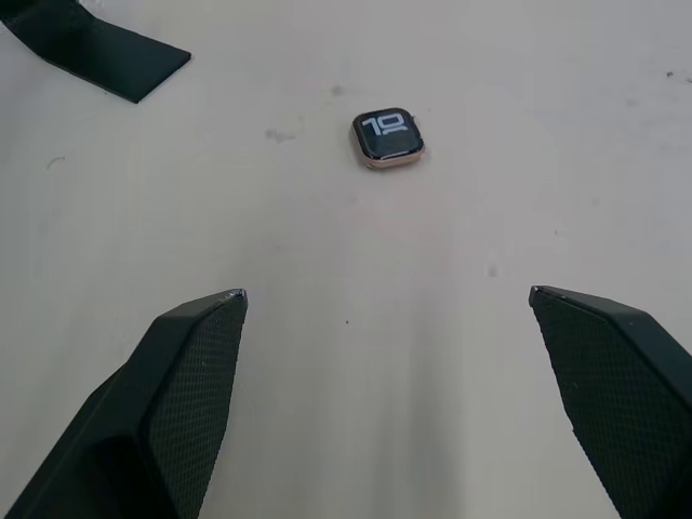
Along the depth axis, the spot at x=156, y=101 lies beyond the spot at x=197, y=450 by 0.187 metres.
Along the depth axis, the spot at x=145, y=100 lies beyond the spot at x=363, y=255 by 0.059 metres.
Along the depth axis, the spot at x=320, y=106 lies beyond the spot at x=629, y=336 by 0.183 metres.
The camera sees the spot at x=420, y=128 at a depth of 0.242 metres.
